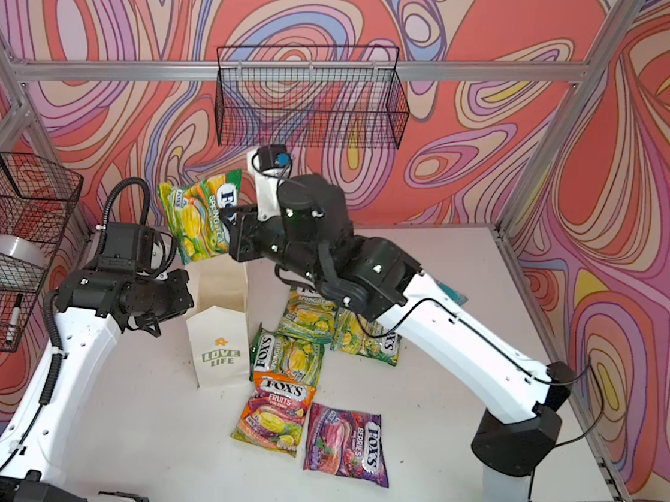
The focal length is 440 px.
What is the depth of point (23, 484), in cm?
38.7
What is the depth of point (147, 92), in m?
0.977
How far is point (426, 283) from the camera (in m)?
0.476
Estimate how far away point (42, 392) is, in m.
0.430
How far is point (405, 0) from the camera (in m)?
0.854
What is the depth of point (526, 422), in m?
0.450
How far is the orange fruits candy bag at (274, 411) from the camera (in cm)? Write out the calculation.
Endpoints: (263, 445), (285, 377)
Real size: about 13.4 cm
Size in pixels = sqrt((285 - 263)^2 + (445 - 377)^2) = 71 px
Distance from the camera = focal length * real size / size in pixels = 440 * 13.4 / 71 = 83.0 cm
